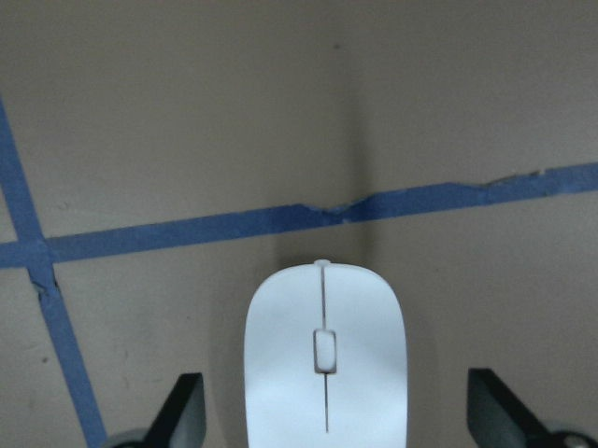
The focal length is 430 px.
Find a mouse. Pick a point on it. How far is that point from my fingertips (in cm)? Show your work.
Where the fingertips would meet: at (332, 380), depth ≈ 16.0 cm
Mouse: at (324, 350), depth ≈ 14.9 cm
Forward = object depth − fingertip depth = 14.9 − 16.0 = -1.1 cm
Right of the fingertips ≈ -0.4 cm
Down from the fingertips ≈ -1.4 cm
Straight-line distance = √(forward² + right² + down²) = √((-1.1)² + (-0.4)² + (-1.4)²) = 1.8 cm
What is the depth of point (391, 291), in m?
0.150
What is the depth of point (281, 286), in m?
0.150
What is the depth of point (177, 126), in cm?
15.0
